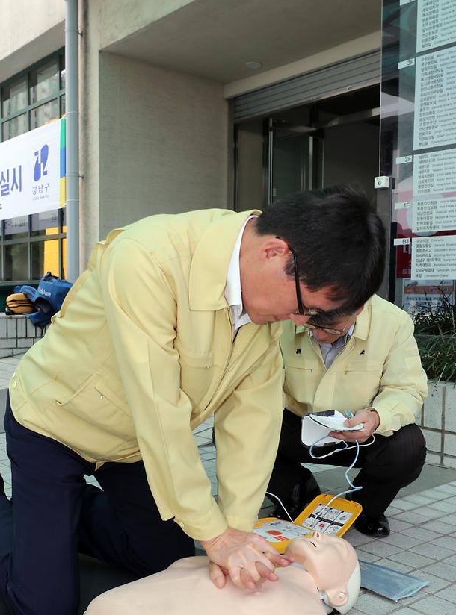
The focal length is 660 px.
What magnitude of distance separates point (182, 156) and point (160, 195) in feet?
2.12

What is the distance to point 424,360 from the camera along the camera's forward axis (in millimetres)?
4034

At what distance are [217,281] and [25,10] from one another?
8.48 m

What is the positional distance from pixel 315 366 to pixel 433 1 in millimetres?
2958

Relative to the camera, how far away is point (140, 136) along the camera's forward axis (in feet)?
25.7

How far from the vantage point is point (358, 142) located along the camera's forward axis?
9461 millimetres

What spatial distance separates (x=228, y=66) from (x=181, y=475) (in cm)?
722

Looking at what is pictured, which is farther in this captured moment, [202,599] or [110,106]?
[110,106]

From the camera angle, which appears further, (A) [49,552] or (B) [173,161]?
(B) [173,161]

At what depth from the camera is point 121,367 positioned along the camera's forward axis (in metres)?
1.61

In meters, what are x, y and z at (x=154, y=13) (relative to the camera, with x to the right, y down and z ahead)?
(-0.74, -2.95, 6.66)

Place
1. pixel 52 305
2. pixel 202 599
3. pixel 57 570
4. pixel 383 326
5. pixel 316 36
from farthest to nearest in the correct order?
1. pixel 316 36
2. pixel 52 305
3. pixel 383 326
4. pixel 57 570
5. pixel 202 599

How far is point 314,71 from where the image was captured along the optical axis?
300 inches

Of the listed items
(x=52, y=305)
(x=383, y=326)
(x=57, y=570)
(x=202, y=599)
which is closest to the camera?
(x=202, y=599)

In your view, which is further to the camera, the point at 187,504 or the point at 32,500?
the point at 32,500

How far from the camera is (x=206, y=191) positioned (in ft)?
27.9

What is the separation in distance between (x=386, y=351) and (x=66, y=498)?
140cm

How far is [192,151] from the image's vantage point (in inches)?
329

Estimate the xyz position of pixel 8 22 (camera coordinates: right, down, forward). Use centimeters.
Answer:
(-303, -394, 912)

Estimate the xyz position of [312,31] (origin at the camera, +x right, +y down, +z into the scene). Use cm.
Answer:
(87, -286, 695)

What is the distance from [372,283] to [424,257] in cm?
308

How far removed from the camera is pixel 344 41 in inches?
281

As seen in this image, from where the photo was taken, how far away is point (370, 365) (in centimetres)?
266
